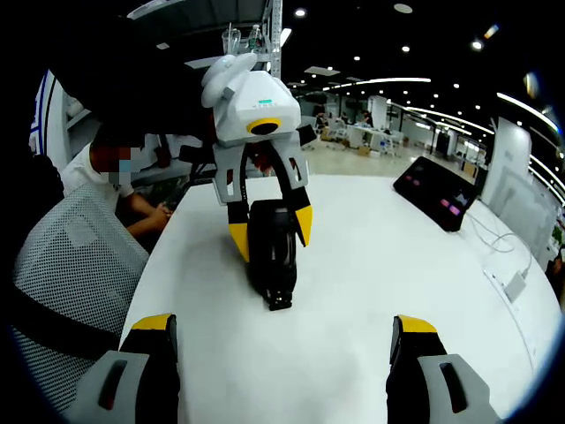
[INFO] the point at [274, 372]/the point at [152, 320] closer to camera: the point at [152, 320]
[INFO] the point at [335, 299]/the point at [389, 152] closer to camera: the point at [335, 299]
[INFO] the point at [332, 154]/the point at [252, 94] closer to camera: the point at [252, 94]
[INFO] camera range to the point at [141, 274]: 0.22 metres
